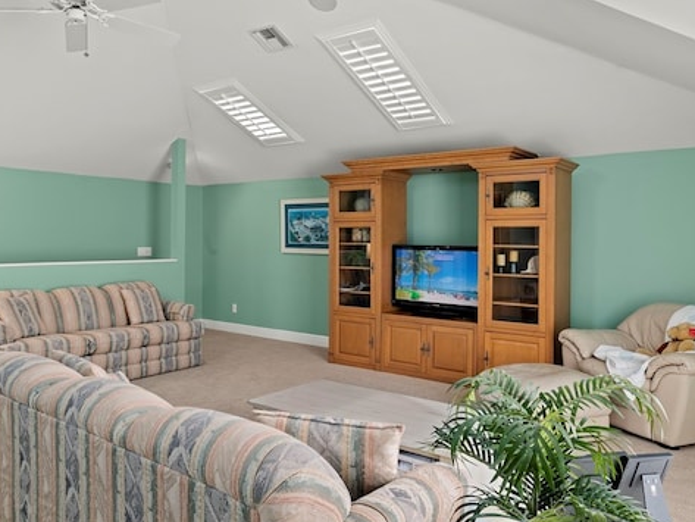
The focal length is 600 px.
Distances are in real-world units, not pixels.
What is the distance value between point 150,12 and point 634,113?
4046 millimetres

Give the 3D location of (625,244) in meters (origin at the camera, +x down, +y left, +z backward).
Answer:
(-0.14, -2.37, -5.25)

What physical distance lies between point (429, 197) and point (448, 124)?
3.30 feet

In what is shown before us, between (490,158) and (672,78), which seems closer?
(672,78)

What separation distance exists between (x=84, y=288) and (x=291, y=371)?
2195 mm

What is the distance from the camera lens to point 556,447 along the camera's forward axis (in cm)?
115

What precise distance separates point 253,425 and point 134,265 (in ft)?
17.4

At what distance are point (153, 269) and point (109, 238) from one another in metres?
1.14

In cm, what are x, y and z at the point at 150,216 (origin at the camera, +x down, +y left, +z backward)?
(-59, 264, -779)

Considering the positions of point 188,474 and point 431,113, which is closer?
point 188,474

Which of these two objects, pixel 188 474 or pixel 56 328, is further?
pixel 56 328

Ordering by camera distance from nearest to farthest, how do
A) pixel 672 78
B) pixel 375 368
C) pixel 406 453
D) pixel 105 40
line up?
1. pixel 406 453
2. pixel 672 78
3. pixel 105 40
4. pixel 375 368

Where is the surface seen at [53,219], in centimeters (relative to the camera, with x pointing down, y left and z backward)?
(-47, 338, -663)

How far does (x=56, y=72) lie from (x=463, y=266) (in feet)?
13.5

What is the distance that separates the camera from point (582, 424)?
4.27ft

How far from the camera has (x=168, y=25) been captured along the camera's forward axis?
5237mm

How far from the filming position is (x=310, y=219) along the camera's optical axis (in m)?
7.22

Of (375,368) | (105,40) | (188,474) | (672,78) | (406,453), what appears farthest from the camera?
(375,368)

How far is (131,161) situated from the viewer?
701 centimetres

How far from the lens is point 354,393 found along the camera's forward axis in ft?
12.6

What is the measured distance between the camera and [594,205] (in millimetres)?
5385

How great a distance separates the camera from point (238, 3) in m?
4.68

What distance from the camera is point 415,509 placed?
5.16 ft
